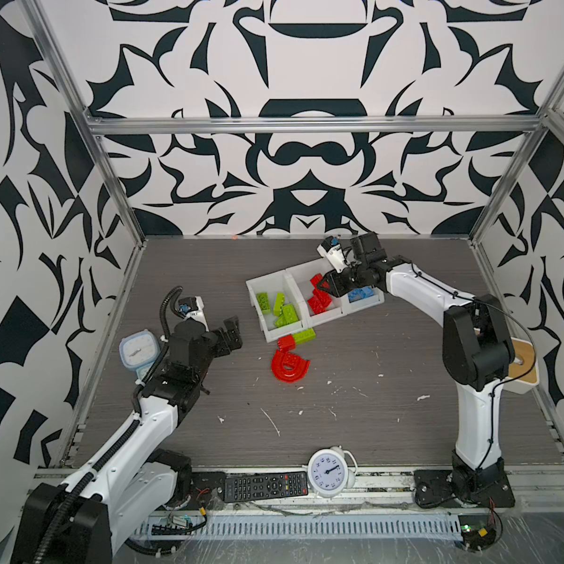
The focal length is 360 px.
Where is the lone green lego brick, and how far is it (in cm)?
(262, 297), 104.4 cm
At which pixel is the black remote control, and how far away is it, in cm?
(237, 487), 74.2 cm
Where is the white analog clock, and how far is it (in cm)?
(331, 471), 75.6 cm
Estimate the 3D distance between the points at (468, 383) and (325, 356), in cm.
44.3
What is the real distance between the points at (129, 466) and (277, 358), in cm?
49.2
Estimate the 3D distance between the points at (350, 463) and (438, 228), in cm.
85.1
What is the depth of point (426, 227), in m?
1.270
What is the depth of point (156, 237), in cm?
127.9
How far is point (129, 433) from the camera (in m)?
0.508
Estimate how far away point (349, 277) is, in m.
0.862
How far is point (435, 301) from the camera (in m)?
0.612
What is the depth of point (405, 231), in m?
1.277
